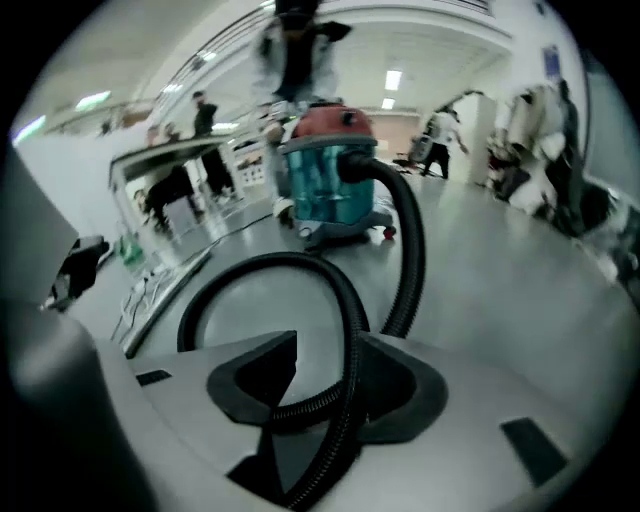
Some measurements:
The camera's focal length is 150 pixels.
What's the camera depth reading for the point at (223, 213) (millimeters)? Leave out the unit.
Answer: 1180
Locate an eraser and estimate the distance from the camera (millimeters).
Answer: No eraser in view.
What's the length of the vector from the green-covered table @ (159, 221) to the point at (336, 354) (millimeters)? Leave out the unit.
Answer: Not in frame.
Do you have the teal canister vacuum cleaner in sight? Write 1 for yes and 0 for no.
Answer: 1
